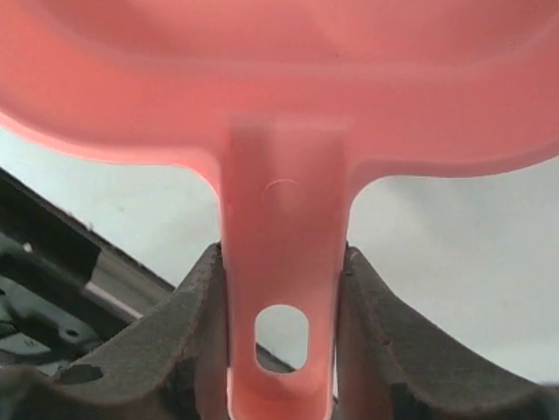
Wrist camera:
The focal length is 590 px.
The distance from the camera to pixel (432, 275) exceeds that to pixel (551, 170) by 5.0 centimeters.
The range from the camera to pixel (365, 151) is 11.5 centimeters.
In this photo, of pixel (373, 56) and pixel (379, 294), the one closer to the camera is pixel (379, 294).
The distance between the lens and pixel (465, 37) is 12.7 centimeters.
